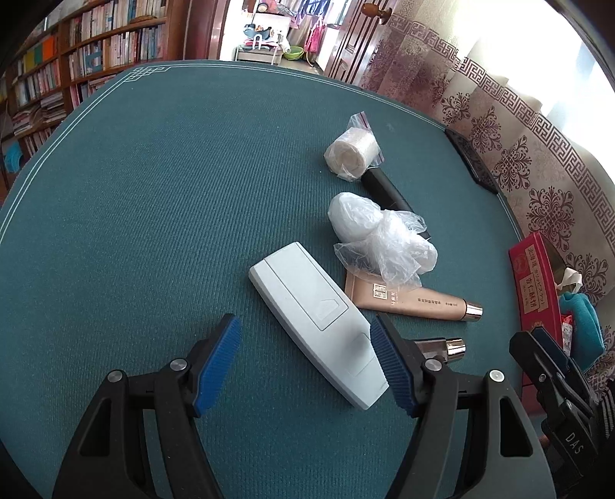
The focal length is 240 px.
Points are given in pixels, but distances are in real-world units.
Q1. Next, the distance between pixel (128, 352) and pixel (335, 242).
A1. My estimate is 152 mm.

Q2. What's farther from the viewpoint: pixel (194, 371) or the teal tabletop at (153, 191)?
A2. The teal tabletop at (153, 191) sits farther back.

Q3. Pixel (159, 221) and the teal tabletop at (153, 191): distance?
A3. roughly 31 mm

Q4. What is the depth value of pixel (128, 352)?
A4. Its depth is about 95 mm.

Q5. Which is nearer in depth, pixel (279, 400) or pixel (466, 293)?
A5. Should be pixel (279, 400).

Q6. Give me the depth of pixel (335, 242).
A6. Somewhere near 166 mm.

